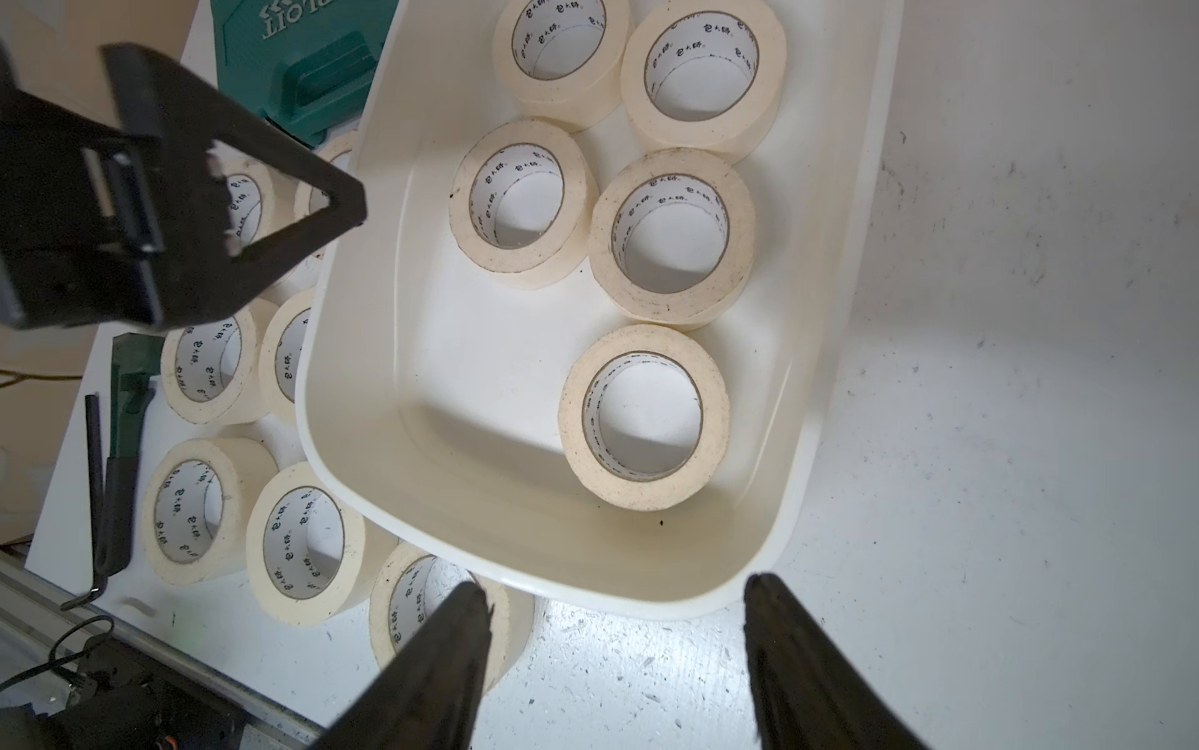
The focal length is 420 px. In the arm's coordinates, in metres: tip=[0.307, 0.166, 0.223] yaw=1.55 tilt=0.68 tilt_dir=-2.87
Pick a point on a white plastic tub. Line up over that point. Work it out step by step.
White plastic tub: pixel (439, 355)
Going straight down, the gripper lands at: (671, 508)
Offset right in the image ≈ -0.196 m
Offset up in the image ≈ 0.108 m
Image right, in the arm's axes = (cos(yaw), sin(yaw)) = (cos(1.55), sin(1.55)) = (0.021, 1.000)
Image up, in the arm's axes = (-sin(yaw), cos(yaw)) = (-1.000, 0.021)
Move = offset right × image right + offset up × image up = -0.196 × (0.021, 1.000) + 0.108 × (-1.000, 0.021) = (-0.112, -0.194) m
New position = tip + move = (0.307, 0.166) + (-0.112, -0.194) = (0.195, -0.028) m
Distance to move = √((-0.112)² + (-0.194)²) = 0.224 m
Lined up to begin with (within 0.02 m)? 0.224 ≥ 0.02, so no
